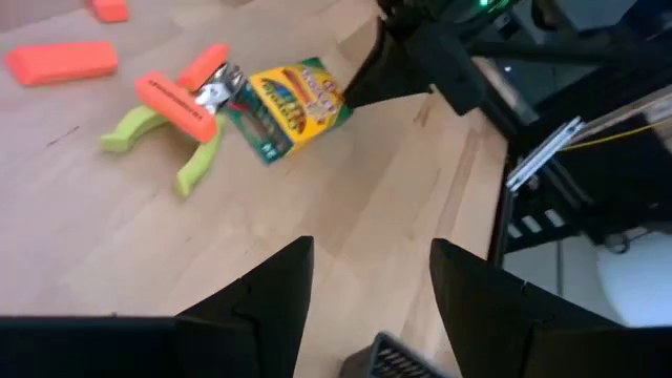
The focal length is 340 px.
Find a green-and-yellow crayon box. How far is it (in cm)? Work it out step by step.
Position in the image: (288, 105)
Edges: (267, 70), (308, 141)
Span in pixels = √((308 - 267)² + (141 - 70)²) = 82 px
True span ≈ 7.5 cm
Depth = focal length · true span / span in pixels = 340 · 7.5 / 82 = 31.1 cm
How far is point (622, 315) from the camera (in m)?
2.961
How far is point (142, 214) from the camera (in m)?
0.232
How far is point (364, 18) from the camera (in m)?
0.505
